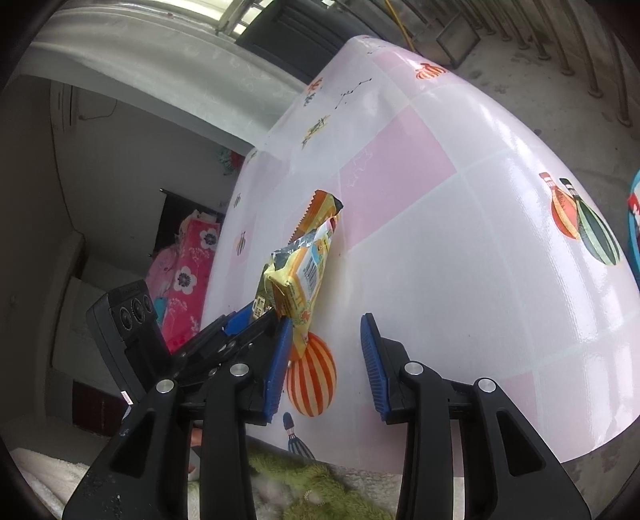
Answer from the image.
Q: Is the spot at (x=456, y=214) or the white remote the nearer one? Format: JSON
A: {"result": null}
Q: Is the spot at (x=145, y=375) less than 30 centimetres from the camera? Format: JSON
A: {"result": true}
